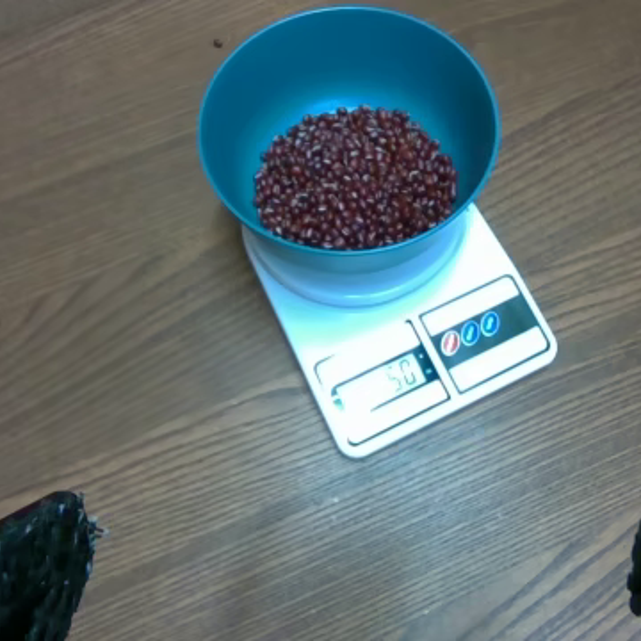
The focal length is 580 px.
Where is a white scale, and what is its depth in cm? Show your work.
Location: (419, 335)
Opposite edges: (293, 347), (503, 250)
Span in the image = √((503 − 293)² + (347 − 250)²) = 231 px
Actual span ≈ 15.1 cm
Distance from the camera = focal length × actual span / span in the image = 580 × 15.1 / 231 = 37.9 cm
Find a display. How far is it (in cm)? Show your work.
Location: (396, 376)
Opposite edges: (342, 404), (421, 366)
Span in the image = √((421 − 342)² + (404 − 366)²) = 88 px
Actual span ≈ 5.3 cm
Distance from the camera = focal length × actual span / span in the image = 580 × 5.3 / 88 = 34.9 cm
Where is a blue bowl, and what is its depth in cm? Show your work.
Location: (344, 56)
Opposite edges: (246, 225), (453, 40)
Span in the image = √((453 − 246)² + (225 − 40)²) = 278 px
Actual span ≈ 16.6 cm
Distance from the camera = focal length × actual span / span in the image = 580 × 16.6 / 278 = 34.6 cm
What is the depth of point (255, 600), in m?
0.327
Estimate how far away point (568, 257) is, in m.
0.406
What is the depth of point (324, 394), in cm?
35.1
